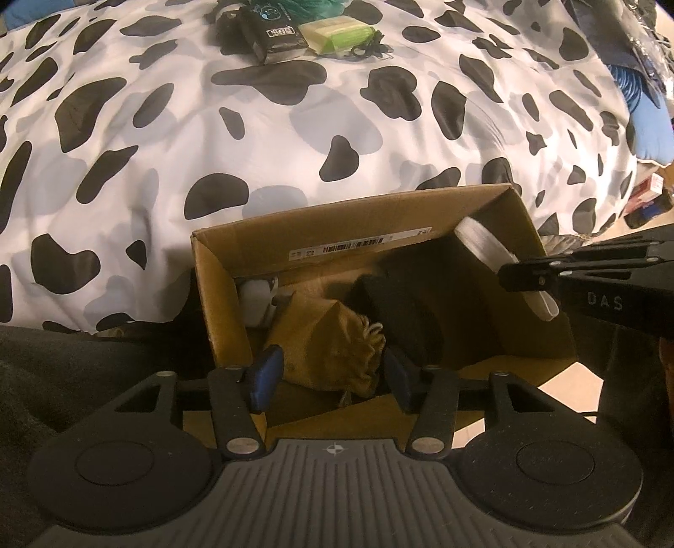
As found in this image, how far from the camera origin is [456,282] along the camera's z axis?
1.141 feet

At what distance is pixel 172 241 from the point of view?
0.213 meters

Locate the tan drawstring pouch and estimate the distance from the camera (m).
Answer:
(329, 337), 0.297 m

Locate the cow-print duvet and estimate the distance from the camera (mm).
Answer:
(294,139), 232 mm

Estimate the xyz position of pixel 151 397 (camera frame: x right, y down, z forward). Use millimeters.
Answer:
(-58, 37, 82)

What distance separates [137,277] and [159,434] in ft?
0.699

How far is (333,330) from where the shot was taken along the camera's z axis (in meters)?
0.297

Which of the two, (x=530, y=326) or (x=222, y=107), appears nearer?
(x=222, y=107)

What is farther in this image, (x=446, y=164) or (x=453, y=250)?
(x=453, y=250)

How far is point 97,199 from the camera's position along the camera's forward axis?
0.183 metres

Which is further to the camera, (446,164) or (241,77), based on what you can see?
(446,164)

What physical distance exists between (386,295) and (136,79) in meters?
0.355

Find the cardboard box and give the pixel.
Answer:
(219, 295)

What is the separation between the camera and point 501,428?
0.061 metres

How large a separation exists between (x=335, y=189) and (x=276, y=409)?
0.219 meters

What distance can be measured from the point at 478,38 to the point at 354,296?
425 millimetres

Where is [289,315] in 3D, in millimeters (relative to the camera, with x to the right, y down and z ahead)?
(-44, 32, 294)

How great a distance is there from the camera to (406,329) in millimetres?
326

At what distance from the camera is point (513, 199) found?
0.237 meters

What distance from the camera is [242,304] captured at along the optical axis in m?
0.288
